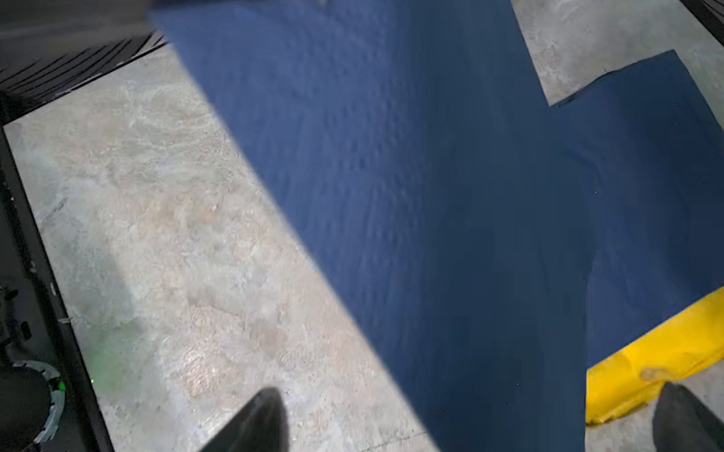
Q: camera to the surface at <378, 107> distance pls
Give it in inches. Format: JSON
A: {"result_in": 2.8}
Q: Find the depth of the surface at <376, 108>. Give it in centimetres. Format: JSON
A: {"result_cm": 7.0}
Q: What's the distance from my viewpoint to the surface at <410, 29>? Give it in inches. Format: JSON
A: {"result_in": 2.9}
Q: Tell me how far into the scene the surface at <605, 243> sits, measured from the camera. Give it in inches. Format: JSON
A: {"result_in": 14.9}
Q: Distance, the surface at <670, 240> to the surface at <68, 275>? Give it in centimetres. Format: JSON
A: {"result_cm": 54.9}
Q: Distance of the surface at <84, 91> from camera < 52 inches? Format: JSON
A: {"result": true}
